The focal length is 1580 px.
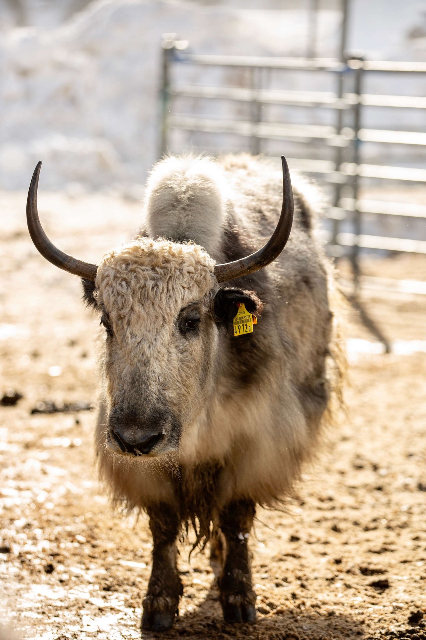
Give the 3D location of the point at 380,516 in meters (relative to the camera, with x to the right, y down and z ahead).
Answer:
(0.97, 1.13, 9.14)

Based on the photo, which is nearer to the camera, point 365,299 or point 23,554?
point 23,554

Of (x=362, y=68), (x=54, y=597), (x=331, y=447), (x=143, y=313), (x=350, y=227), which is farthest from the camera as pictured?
(x=350, y=227)

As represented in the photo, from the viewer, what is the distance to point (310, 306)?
8.41 m

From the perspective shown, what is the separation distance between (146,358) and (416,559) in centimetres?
263

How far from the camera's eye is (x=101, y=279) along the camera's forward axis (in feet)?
21.0

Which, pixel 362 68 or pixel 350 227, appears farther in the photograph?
pixel 350 227

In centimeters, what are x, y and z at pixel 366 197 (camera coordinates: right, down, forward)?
(256, -204, 2641)

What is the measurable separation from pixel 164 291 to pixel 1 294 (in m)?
11.7

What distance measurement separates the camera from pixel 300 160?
2089cm

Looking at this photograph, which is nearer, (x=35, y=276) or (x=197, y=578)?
(x=197, y=578)

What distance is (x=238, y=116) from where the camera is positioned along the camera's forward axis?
33531mm

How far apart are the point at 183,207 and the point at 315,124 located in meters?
25.9

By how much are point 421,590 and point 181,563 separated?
1392 mm

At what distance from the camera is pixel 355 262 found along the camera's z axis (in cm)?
1912

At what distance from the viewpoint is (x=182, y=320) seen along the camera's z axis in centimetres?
636

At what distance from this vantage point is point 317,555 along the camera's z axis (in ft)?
27.3

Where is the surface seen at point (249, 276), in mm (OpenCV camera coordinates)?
(169, -200, 7254)

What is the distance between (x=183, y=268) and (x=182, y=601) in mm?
1912

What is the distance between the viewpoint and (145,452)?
5859mm

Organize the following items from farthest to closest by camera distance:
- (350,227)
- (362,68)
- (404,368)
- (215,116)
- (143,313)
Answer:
1. (215,116)
2. (350,227)
3. (362,68)
4. (404,368)
5. (143,313)

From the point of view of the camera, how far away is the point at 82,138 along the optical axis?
105 ft

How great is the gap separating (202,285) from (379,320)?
35.2ft
